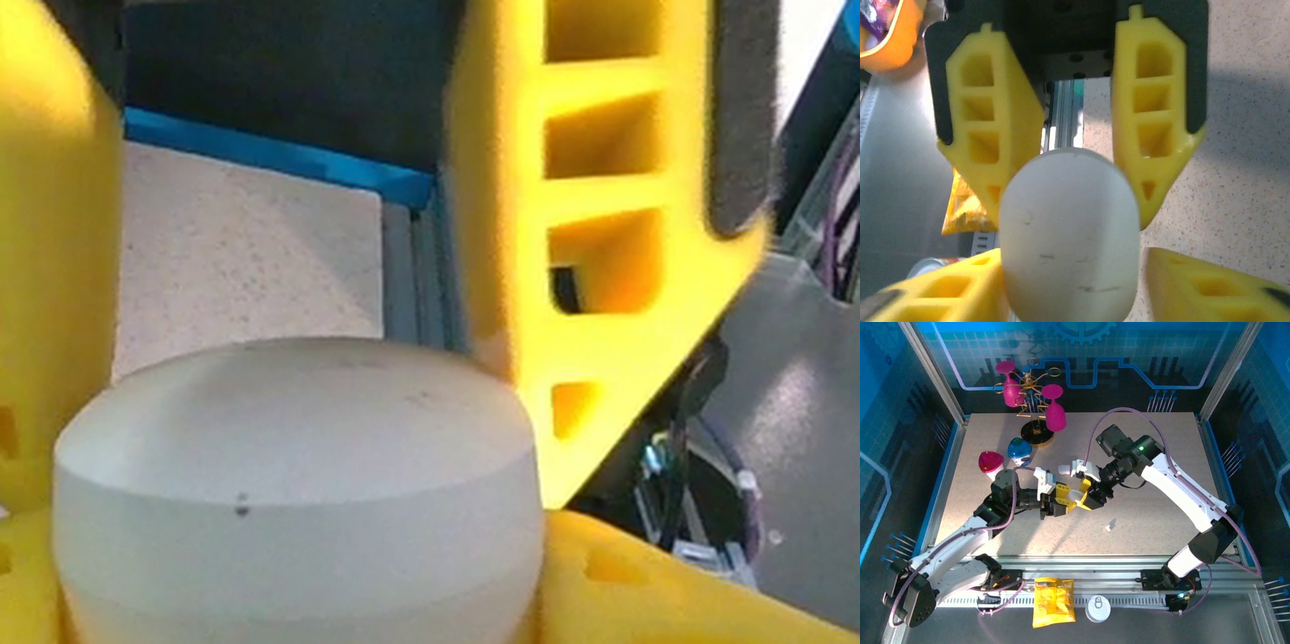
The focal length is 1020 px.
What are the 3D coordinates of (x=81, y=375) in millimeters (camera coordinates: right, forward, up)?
(-39, 112, -6)

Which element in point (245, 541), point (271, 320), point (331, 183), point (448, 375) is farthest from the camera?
point (331, 183)

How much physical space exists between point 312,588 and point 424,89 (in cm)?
70.2

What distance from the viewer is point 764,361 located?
0.688 metres

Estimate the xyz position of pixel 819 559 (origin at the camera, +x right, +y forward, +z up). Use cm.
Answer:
(19.3, 55.2, -11.7)

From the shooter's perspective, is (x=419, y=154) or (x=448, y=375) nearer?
(x=448, y=375)

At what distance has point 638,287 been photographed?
0.102m

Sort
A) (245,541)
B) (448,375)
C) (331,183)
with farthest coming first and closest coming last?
(331,183), (448,375), (245,541)

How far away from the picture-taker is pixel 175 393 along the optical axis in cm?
8.1

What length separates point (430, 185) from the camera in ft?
2.536

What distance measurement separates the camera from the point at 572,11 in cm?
9.7

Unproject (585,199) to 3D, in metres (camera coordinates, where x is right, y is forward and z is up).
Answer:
(0.014, 0.095, 0.011)

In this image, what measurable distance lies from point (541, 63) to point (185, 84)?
2.240 ft

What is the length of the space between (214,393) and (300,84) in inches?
26.88

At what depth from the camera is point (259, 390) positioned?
0.263 feet

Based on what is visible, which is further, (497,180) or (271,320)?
(271,320)

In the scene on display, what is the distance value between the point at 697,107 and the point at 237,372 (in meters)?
0.048

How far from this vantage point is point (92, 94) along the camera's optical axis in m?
0.124

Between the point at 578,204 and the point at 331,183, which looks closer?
the point at 578,204

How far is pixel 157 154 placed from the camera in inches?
26.72

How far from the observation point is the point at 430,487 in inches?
2.77

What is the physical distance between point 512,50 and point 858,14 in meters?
0.726
